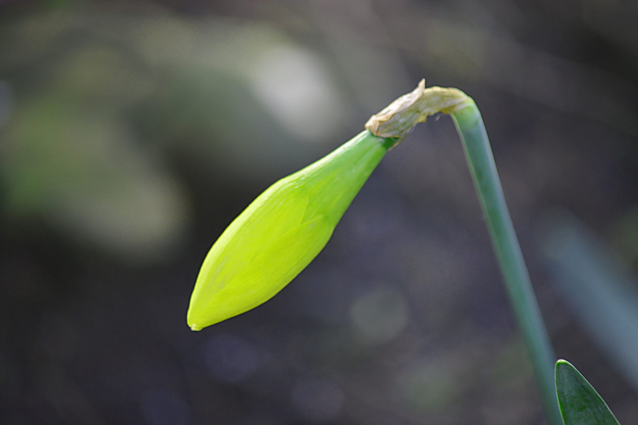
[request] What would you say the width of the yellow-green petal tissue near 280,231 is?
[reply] For the yellow-green petal tissue near 280,231, the width is 0.015 m.
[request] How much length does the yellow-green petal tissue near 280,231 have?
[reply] The overall length of the yellow-green petal tissue near 280,231 works out to 0.048 m.
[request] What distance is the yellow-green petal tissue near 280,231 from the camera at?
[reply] Seen from the camera, the yellow-green petal tissue near 280,231 lies at a depth of 0.093 m.
